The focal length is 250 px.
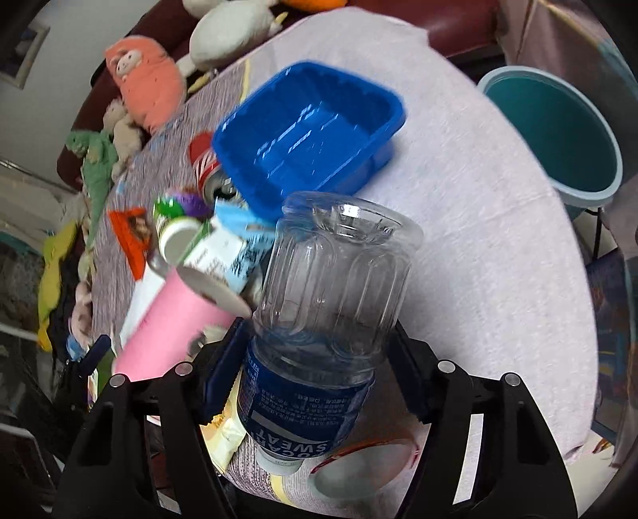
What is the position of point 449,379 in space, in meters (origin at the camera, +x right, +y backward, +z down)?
(0.043, -0.064, 0.039)

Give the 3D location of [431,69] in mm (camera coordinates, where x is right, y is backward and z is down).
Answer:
(119, -174, -191)

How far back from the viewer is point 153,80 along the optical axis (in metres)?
0.556

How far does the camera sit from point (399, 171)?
0.168 meters

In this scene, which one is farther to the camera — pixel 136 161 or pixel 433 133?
pixel 136 161

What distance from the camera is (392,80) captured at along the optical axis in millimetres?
192

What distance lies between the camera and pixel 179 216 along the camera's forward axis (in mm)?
220

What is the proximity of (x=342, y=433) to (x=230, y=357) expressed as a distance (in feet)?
0.184

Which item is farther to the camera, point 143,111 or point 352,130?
point 143,111

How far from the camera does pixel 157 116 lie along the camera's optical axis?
24.04 inches

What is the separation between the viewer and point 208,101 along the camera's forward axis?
1.265 ft

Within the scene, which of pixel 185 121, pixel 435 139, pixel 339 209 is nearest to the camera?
pixel 339 209

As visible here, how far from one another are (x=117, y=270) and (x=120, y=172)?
471 mm

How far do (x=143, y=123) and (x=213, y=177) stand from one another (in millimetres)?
803

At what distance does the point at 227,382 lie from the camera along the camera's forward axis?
0.079m

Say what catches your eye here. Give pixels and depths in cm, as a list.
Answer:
- empty Pocari Sweat bottle [331,287]: 8.2 cm
- table [477,240]: 13.2 cm

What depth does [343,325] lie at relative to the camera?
0.082 meters

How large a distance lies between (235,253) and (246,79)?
35.4cm
